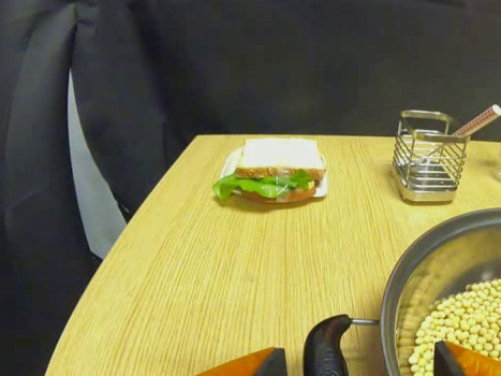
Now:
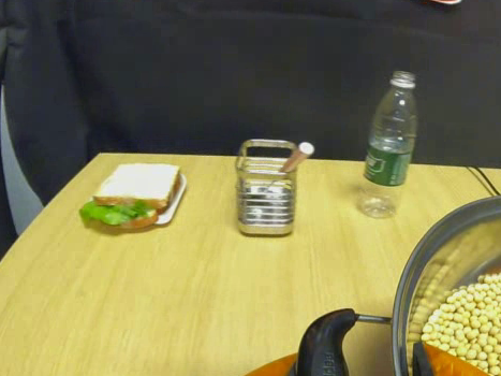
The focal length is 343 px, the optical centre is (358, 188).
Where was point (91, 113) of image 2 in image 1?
[170, 98]
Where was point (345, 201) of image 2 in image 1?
[482, 173]
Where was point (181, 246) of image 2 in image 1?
[351, 218]
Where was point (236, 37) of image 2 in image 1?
[347, 18]
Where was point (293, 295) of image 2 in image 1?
hidden
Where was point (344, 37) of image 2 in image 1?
[451, 23]
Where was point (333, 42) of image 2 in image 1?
[441, 27]
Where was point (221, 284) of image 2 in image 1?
hidden
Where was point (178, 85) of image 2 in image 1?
[283, 65]
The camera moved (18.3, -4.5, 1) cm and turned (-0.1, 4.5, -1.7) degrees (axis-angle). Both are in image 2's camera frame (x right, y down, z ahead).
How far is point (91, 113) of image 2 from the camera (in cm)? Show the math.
Same point in image 1: (170, 98)
Lens distortion: too large to triangulate
Estimated depth ≈ 60.0 cm
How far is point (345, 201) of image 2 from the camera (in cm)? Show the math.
Same point in image 1: (482, 173)
Lens distortion: too large to triangulate
Estimated depth ≈ 54.4 cm
